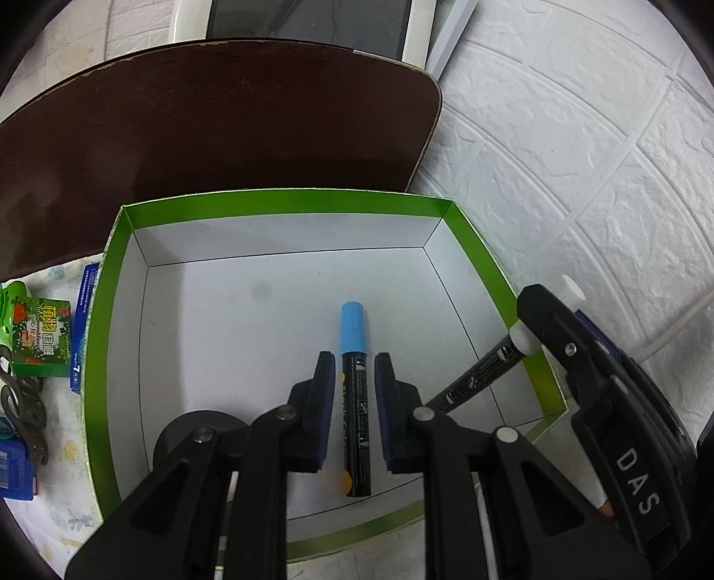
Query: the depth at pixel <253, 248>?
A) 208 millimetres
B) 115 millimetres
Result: A
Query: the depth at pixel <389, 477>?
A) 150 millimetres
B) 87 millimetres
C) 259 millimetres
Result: A
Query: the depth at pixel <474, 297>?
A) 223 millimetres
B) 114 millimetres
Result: A
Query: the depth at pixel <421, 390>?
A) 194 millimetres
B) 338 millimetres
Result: A
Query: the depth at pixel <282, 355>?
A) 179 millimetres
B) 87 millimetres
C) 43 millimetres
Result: A
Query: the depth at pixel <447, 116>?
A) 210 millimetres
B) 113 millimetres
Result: A
